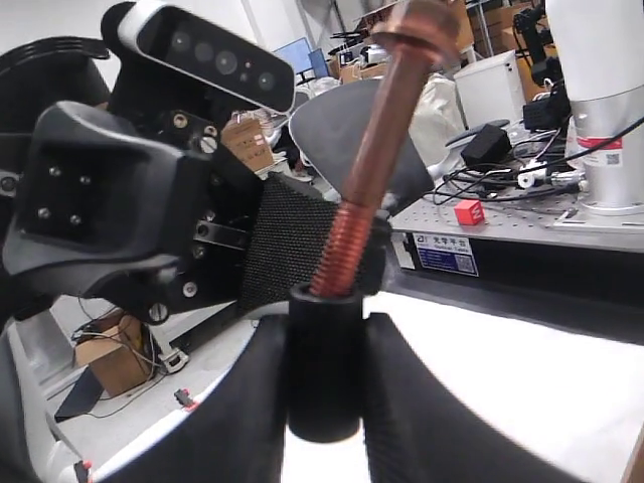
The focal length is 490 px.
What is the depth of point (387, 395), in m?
0.091
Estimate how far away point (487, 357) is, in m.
0.585
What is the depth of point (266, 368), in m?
0.098
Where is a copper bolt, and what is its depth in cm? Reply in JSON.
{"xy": [419, 34], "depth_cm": 8.8}
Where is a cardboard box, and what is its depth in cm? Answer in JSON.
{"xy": [119, 371], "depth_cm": 283.3}
